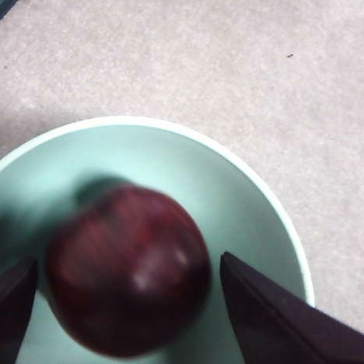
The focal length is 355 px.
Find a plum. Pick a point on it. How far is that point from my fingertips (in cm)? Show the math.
Where the fingertips would meet: pixel (132, 264), depth ≈ 12.3 cm
Plum: pixel (128, 267), depth ≈ 10.3 cm
Ahead = object depth - fingertip depth = 10.3 - 12.3 = -2.0 cm
Right of the fingertips ≈ -0.1 cm
Down from the fingertips ≈ -0.4 cm
Straight-line distance = √(ahead² + right² + down²) = √((-2.0)² + (-0.1)² + (-0.4)²) = 2.0 cm
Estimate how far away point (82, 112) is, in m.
0.18
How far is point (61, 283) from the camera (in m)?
0.11
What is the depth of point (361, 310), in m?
0.18
